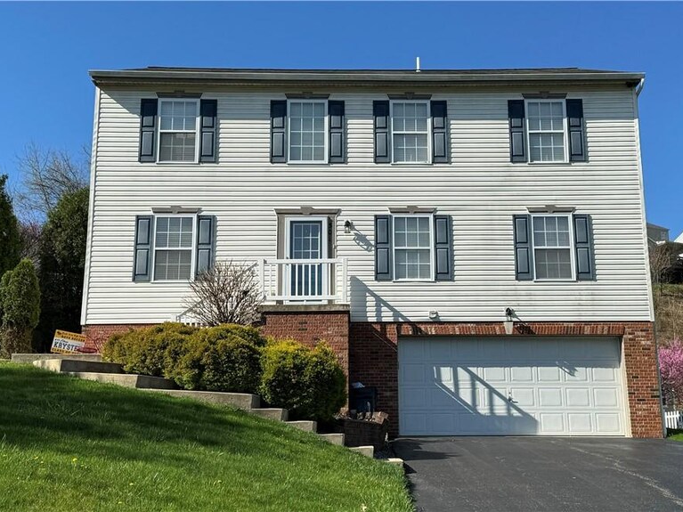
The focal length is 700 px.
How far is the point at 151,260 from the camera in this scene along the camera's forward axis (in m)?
14.5

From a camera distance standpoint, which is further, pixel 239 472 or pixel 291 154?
pixel 291 154

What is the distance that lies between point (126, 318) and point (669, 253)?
122 feet

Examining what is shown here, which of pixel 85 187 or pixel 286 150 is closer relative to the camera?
pixel 286 150

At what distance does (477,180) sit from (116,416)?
369 inches

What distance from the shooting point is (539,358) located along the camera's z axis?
14065 mm

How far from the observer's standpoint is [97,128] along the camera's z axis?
49.5ft

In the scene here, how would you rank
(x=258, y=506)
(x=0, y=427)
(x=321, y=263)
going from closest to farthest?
(x=258, y=506) < (x=0, y=427) < (x=321, y=263)

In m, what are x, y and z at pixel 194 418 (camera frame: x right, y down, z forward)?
(-1.79, 1.97, 8.64)

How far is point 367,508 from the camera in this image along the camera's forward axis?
5895 mm

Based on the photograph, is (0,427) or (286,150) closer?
(0,427)

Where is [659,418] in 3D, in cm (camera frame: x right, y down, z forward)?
(624, 318, 1355)

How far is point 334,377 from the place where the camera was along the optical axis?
10639mm

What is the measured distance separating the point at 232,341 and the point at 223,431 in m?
2.49

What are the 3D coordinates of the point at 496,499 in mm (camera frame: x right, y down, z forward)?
(1588, 2492, 7140)

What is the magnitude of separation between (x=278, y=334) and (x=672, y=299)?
1246 inches

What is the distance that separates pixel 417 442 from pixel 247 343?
364 centimetres

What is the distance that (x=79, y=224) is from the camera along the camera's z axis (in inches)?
816

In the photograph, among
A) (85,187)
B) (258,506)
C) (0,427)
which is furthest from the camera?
(85,187)

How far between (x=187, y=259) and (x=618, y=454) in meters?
8.89

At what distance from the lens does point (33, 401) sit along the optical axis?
8.13m

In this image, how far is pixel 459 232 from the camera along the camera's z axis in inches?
574

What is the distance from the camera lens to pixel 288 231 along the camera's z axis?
48.0 feet
